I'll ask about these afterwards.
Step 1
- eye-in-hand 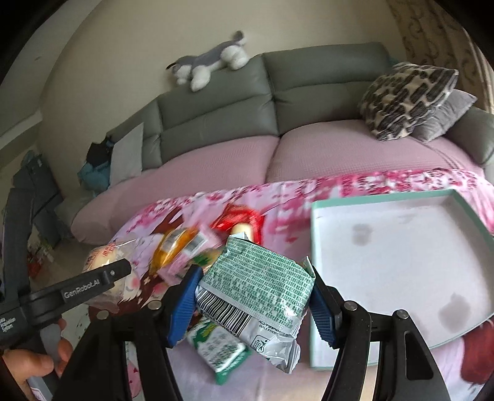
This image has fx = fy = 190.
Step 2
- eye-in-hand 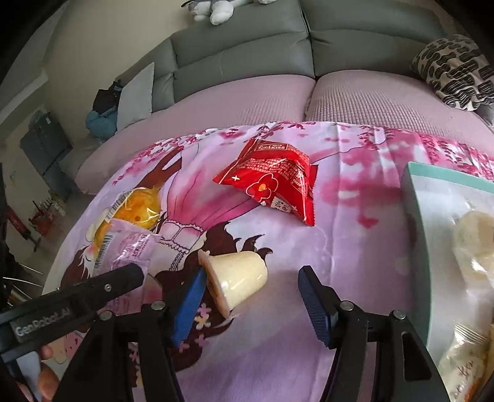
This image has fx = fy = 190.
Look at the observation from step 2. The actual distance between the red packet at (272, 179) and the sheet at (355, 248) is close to 8.1 centimetres.
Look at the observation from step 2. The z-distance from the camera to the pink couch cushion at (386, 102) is 24.7 centimetres.
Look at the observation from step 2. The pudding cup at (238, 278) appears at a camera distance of 10.8 centimetres.
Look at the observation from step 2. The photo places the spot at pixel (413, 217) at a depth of 9.9 centimetres.
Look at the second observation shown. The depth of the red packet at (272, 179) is 14.6 centimetres.
